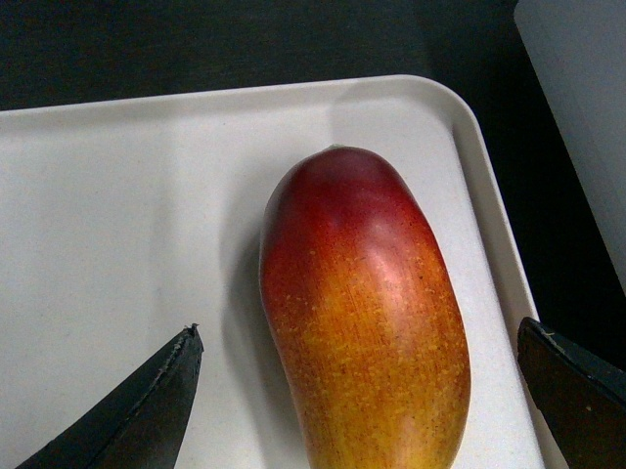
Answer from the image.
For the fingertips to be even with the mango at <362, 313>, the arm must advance 0.7 cm.
